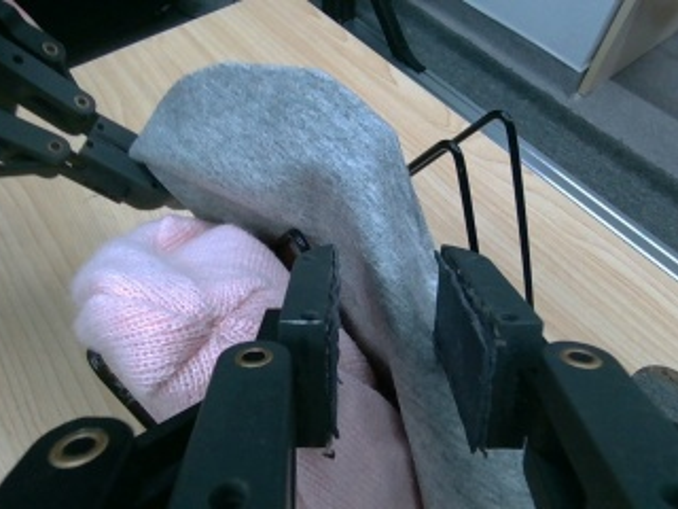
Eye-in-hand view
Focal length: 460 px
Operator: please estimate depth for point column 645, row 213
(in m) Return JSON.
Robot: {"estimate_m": 1.087}
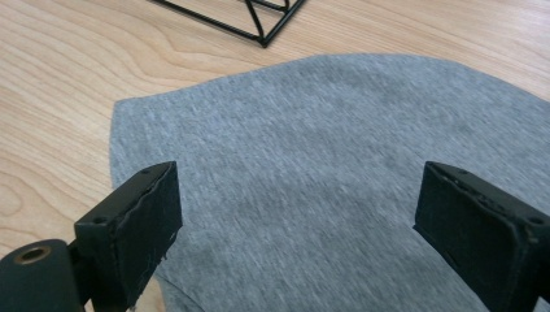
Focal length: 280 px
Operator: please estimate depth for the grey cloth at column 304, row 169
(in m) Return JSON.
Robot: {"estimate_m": 0.134}
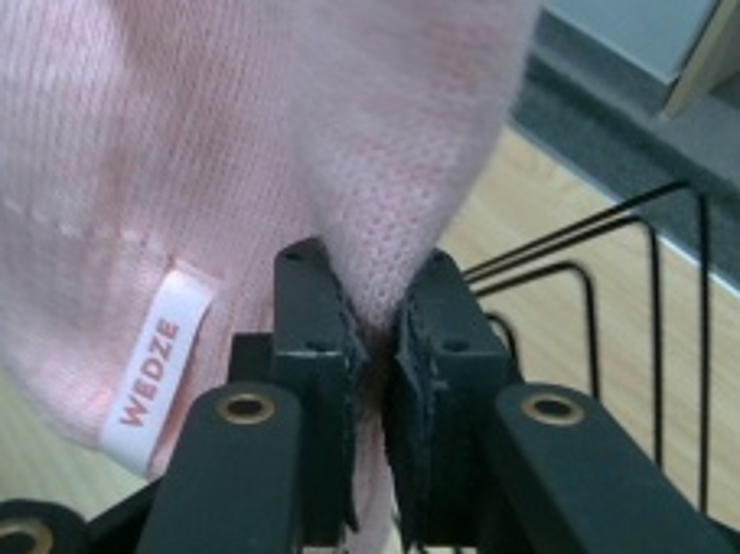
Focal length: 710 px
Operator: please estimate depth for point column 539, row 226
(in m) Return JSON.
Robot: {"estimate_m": 0.461}
